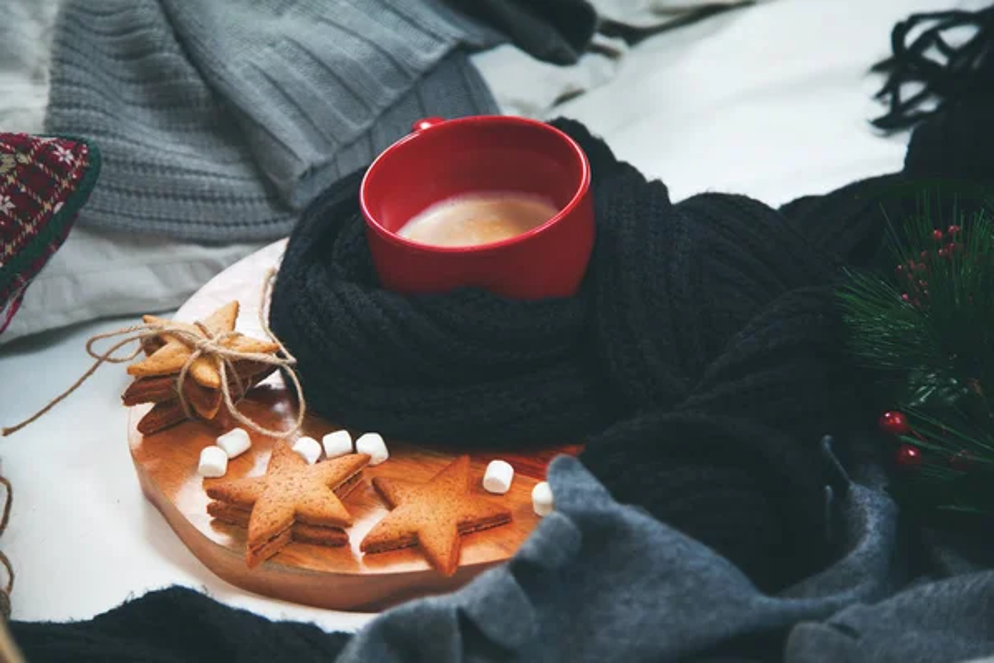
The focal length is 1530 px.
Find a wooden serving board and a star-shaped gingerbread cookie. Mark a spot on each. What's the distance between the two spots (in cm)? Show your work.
Wooden serving board: at (363, 501), depth ≈ 69.4 cm
Star-shaped gingerbread cookie: at (290, 498), depth ≈ 66.9 cm
Offset across the image ≈ 3.0 cm
Depth offset = 69.4 - 66.9 = 2.5 cm
Straight-line distance = sqrt(offset across the image^2 + depth offset^2) = sqrt(3.0^2 + 2.5^2) = 3.9 cm
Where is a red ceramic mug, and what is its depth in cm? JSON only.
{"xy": [476, 173], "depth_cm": 77.8}
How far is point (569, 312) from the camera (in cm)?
70.8
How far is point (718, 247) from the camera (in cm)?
73.5
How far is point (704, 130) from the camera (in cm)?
97.4
